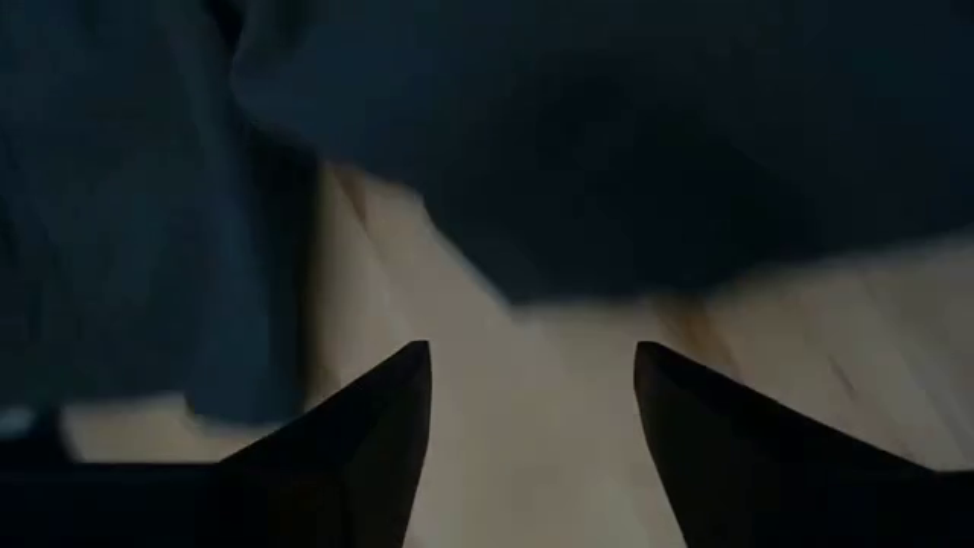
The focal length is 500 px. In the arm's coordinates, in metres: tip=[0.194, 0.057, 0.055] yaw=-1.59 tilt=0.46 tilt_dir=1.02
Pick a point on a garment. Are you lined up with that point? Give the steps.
Garment: at (644, 145)
Where the gripper would land: (595, 306)
Gap right in the picture ≈ 0.014 m
Gap up in the picture ≈ 0.053 m
Picture right, in the arm's axes = (cos(yaw), sin(yaw)) = (cos(-1.59), sin(-1.59)) = (-0.019, -1.000)
Picture up, in the arm's axes = (-sin(yaw), cos(yaw)) = (1.000, -0.019)
Move = gap right × picture right + gap up × picture up = 0.014 × (-0.019, -1.000) + 0.053 × (1.000, -0.019) = (0.053, -0.015) m
New position = tip + move = (0.194, 0.057) + (0.053, -0.015) = (0.247, 0.042) m
Distance to move = √(0.053² + (-0.015)²) = 0.055 m
Lined up (within 0.02 m)? 0.055 ≥ 0.02, so no
